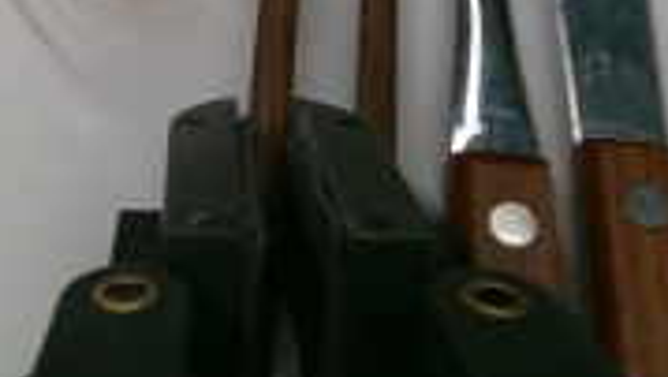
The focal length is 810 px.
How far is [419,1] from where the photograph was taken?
0.423ft

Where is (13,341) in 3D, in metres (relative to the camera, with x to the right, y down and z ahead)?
(-0.042, 0.020, 0.103)

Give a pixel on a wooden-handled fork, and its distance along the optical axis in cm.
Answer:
[498,57], 12.2 cm

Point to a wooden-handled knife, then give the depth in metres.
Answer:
(598,24), 0.126 metres

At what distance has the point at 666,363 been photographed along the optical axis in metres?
0.107

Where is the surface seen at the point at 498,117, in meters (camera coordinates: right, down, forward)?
(0.022, -0.010, 0.117)

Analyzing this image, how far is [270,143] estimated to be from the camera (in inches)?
3.81

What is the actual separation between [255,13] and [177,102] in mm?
19

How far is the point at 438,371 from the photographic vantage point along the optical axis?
6.7 cm

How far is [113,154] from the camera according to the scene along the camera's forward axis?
11.4 cm

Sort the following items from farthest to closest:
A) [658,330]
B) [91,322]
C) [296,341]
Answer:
1. [658,330]
2. [296,341]
3. [91,322]

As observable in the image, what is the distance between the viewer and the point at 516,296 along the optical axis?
0.236 feet

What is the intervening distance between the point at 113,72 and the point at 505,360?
76 mm

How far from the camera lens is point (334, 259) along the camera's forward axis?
2.90 inches

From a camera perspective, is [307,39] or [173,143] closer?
[173,143]

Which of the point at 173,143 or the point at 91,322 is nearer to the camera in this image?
the point at 91,322

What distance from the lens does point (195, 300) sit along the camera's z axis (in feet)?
0.237

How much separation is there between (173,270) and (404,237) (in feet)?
0.066

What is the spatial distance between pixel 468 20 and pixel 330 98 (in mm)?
26
